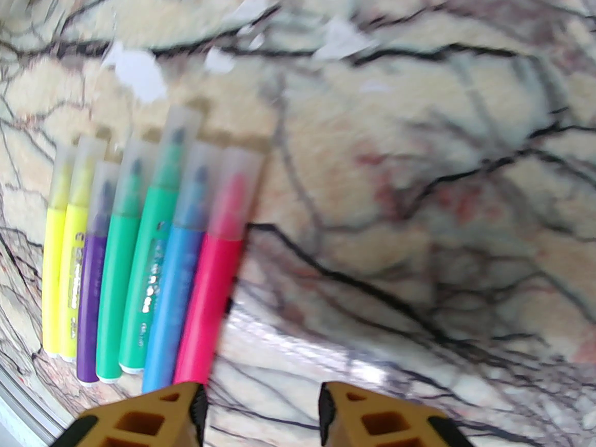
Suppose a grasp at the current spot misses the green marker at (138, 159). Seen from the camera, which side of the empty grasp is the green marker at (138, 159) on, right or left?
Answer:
left
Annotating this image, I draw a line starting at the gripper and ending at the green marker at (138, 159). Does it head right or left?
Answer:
left
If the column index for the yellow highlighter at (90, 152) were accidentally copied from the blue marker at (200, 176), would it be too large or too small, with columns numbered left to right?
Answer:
too large
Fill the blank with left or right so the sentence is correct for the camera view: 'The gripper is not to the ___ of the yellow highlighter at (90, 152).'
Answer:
left
